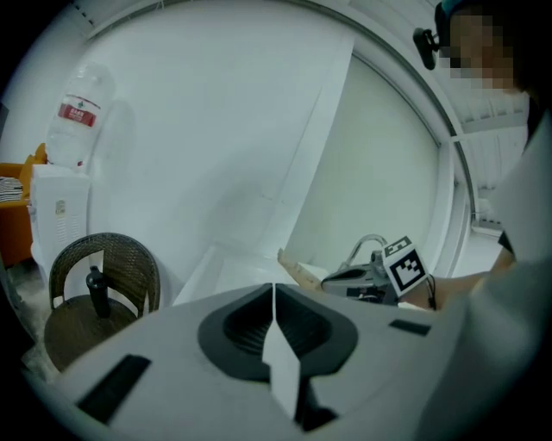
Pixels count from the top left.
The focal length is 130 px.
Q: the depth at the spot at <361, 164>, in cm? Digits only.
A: 64.4
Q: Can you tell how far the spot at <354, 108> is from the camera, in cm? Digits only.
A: 59.4
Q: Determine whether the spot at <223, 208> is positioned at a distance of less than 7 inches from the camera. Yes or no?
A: no
